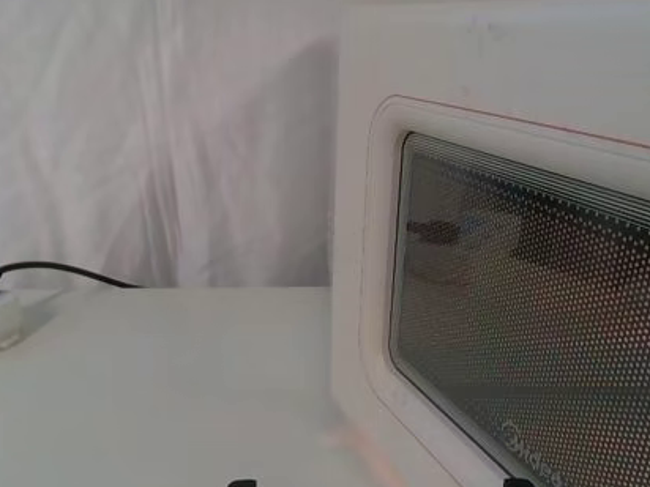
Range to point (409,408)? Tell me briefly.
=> 0.311 metres.
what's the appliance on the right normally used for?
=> heating up food
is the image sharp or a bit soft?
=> a bit soft and blurry
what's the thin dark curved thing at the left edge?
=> It's a black cable.
